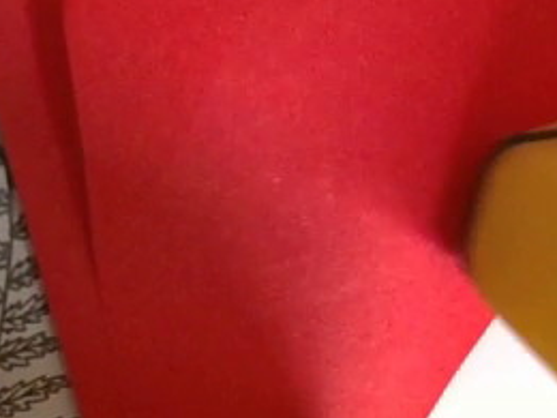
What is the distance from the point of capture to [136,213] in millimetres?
72

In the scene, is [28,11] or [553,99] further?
[553,99]

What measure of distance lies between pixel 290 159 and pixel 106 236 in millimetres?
19

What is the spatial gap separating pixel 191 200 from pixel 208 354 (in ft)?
0.051

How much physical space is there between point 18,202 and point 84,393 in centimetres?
1.9

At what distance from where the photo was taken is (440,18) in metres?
0.085

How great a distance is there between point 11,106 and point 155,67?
0.47 inches

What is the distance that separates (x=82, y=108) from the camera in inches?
2.65

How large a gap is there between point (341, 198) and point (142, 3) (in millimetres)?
28

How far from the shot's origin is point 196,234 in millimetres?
75

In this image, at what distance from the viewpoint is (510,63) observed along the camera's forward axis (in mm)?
92

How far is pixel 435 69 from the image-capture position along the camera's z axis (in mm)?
86

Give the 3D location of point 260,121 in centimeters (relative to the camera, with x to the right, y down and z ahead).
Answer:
(-0.2, -0.8, 7.6)

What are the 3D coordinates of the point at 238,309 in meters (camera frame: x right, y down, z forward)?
(-0.004, 0.010, 0.080)

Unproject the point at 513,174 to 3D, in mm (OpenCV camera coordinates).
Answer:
(23, -3, 80)

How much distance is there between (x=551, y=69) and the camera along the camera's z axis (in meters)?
0.096

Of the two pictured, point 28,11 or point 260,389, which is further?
point 260,389

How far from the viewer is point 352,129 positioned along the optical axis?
0.268 feet

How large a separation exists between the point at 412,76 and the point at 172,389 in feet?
0.127

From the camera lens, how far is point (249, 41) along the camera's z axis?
73mm

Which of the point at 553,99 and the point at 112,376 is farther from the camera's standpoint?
the point at 553,99
